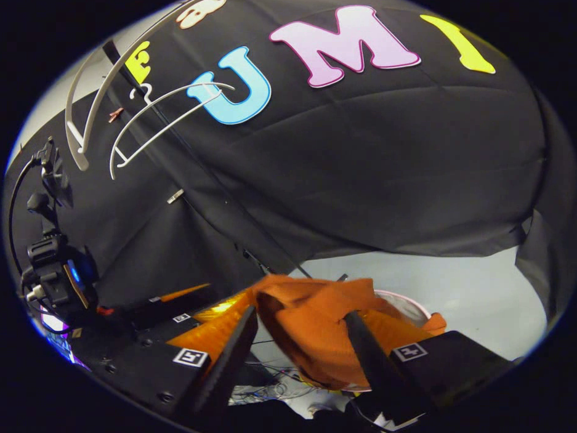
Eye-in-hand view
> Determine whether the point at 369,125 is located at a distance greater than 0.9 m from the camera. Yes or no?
no
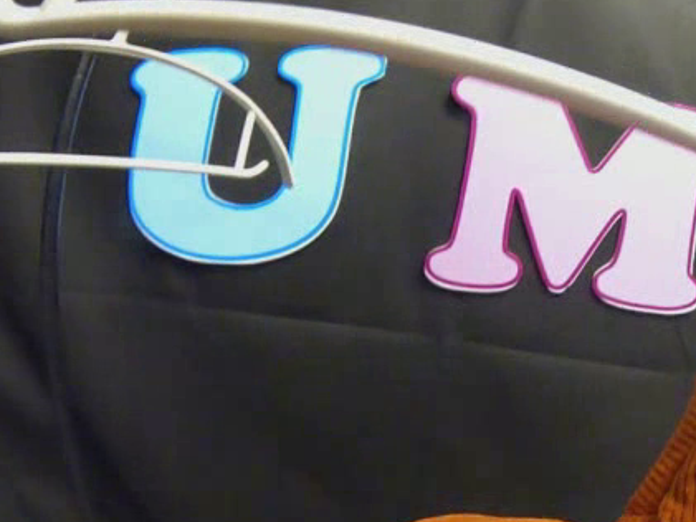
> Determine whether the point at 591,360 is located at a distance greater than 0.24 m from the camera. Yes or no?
yes
